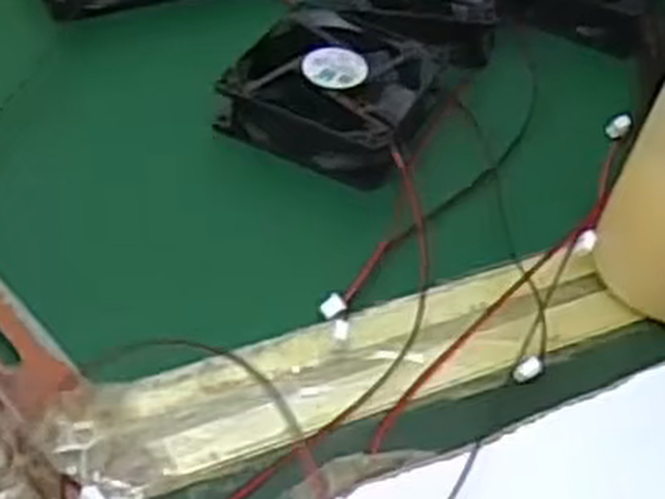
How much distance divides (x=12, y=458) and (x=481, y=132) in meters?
0.25

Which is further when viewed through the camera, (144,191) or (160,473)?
(144,191)

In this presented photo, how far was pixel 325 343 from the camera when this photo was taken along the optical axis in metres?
0.40

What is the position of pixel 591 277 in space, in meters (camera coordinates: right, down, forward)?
(0.102, 0.011, 0.429)

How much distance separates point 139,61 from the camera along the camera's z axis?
54.4 centimetres

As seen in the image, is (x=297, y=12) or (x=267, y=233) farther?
(x=267, y=233)

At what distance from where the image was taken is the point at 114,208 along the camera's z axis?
1.817ft

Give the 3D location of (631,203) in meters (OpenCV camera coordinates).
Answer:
(0.112, -0.017, 0.405)

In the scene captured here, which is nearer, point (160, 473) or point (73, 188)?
point (160, 473)

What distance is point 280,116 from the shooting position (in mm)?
459

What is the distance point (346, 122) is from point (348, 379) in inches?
4.84

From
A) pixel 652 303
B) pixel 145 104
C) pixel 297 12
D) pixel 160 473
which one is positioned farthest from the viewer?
pixel 145 104

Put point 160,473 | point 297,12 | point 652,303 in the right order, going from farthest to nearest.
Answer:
point 297,12, point 652,303, point 160,473

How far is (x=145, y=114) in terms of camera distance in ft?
1.81

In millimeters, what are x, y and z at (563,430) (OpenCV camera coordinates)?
(76, 59, 360)

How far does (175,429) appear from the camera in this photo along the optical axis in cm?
36.5

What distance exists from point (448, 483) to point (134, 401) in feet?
0.36

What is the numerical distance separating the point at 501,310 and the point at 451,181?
0.07 meters

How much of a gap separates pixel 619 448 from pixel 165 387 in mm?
153

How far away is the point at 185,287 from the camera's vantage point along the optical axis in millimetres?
576

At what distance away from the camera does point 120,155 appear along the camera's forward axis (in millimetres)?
552

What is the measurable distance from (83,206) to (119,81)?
6.5cm

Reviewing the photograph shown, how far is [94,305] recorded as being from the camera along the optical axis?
1.825ft
